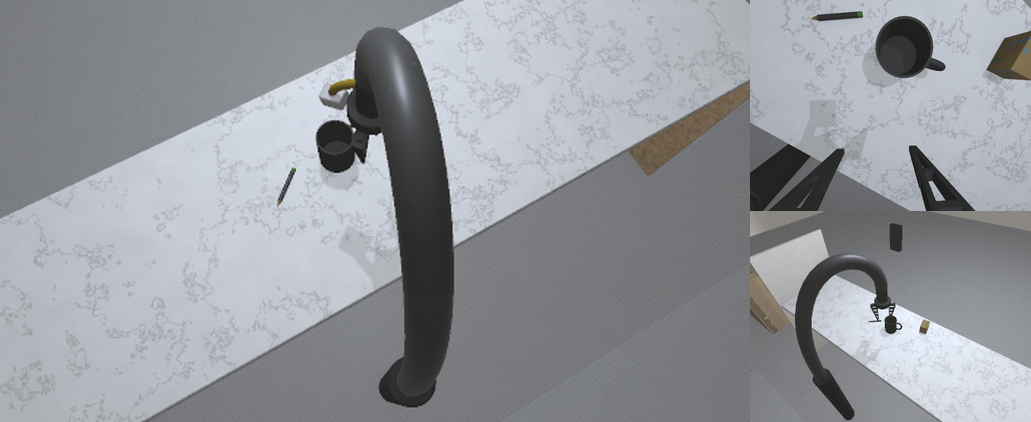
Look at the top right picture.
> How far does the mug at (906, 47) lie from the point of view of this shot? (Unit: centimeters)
26.2 cm
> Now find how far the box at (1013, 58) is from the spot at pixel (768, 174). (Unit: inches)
23.2 in
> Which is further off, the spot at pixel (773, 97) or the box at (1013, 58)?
The spot at pixel (773, 97)
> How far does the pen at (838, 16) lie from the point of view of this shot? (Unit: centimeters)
24.1 cm
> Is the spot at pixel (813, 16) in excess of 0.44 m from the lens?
Nope
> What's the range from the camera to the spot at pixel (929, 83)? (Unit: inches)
11.2 in
